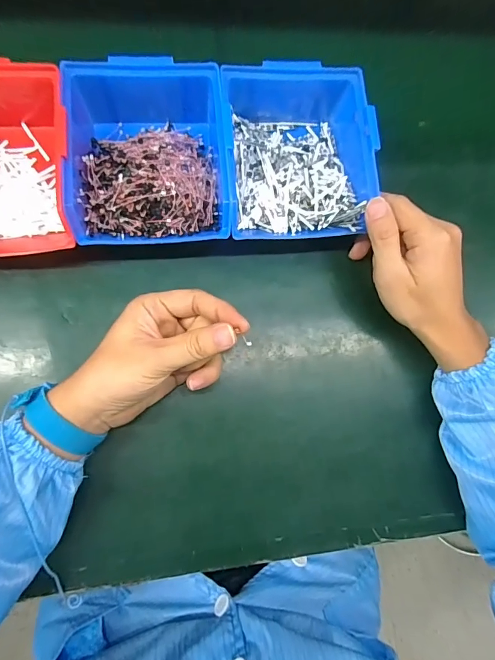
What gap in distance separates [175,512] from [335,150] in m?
0.358

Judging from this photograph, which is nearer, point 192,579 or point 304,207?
point 304,207

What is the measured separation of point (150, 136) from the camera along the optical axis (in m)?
0.333

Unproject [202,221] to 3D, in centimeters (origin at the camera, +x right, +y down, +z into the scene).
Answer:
(-3.8, -9.1, 32.7)

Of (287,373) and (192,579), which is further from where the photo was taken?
(192,579)

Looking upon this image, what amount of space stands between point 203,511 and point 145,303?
183 mm

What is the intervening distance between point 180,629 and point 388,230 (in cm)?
39.9

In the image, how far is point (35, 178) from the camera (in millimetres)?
334

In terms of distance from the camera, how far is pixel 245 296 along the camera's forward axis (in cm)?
35.6

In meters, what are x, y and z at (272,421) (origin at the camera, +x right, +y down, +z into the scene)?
(0.023, 0.082, 0.343)

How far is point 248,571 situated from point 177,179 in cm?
41.2

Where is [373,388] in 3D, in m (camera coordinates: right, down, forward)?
(0.117, 0.054, 0.354)

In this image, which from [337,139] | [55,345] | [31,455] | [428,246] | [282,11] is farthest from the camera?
[282,11]

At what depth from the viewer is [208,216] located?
0.330 meters

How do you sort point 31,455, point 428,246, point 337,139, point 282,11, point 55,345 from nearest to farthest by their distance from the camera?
point 31,455 < point 428,246 < point 55,345 < point 337,139 < point 282,11

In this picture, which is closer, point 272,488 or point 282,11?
point 272,488

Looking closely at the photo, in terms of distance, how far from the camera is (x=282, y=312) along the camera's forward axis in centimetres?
35.8

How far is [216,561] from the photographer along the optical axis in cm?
31.9

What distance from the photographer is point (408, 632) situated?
1.010 m

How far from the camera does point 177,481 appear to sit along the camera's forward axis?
0.322 metres

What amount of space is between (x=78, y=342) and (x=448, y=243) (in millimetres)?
312

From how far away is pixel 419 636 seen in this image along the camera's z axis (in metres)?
0.997

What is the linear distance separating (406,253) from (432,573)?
1.080 metres
